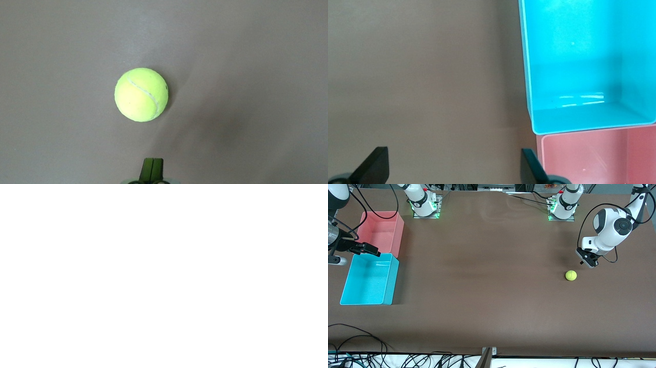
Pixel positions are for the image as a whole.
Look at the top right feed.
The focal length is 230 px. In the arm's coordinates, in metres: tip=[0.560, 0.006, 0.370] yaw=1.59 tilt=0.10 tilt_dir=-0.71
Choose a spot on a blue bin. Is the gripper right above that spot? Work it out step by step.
Blue bin: at (574, 48)
Where the gripper would land: (475, 67)
Error right in the picture ≈ 0.224 m
Error up in the picture ≈ 0.045 m
Picture right, in the arm's axes = (cos(yaw), sin(yaw)) = (cos(1.59), sin(1.59)) = (-0.019, 1.000)
Picture up, in the arm's axes = (-sin(yaw), cos(yaw)) = (-1.000, -0.019)
Move = error right × picture right + error up × picture up = 0.224 × (-0.019, 1.000) + 0.045 × (-1.000, -0.019) = (-0.049, 0.223) m
New position = tip + move = (0.560, 0.006) + (-0.049, 0.223) = (0.511, 0.229) m
Distance to move = √((-0.049)² + 0.223²) = 0.228 m
Lined up (within 0.02 m)? 0.228 ≥ 0.02, so no
